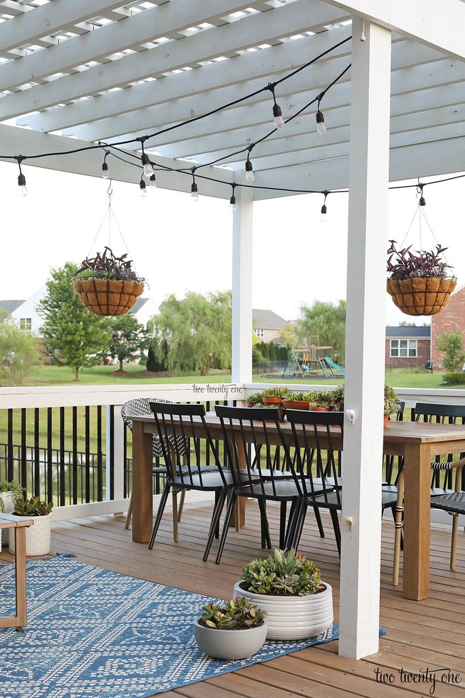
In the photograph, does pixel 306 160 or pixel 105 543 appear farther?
pixel 306 160

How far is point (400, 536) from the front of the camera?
4.23 meters

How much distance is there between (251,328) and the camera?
22.6 feet

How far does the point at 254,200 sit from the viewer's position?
23.2 feet

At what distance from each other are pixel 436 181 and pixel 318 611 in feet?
11.3

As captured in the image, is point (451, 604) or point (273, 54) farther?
point (273, 54)

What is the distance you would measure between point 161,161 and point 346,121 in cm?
170

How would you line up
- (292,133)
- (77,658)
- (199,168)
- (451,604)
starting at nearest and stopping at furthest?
(77,658) → (451,604) → (292,133) → (199,168)

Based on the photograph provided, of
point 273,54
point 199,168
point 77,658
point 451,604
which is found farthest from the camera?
point 199,168

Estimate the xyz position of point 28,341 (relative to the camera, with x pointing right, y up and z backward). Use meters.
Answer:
(-2.61, 0.10, -10.16)

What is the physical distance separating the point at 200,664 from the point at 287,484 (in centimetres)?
177

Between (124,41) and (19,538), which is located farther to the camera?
(124,41)

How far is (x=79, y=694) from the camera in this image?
2693 mm

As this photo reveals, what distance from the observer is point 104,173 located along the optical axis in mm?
5648

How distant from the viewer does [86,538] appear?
17.2 feet

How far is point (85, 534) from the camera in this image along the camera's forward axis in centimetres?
541

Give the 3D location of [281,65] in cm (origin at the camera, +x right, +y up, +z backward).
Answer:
(28, 161, -453)

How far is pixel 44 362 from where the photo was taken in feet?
33.5

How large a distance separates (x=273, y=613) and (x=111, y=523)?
275 centimetres

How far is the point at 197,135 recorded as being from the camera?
578 centimetres

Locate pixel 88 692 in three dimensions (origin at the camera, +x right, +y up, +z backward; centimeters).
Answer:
(-49, -117, -271)

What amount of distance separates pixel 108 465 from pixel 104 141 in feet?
8.13

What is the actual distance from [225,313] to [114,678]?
9.08 m
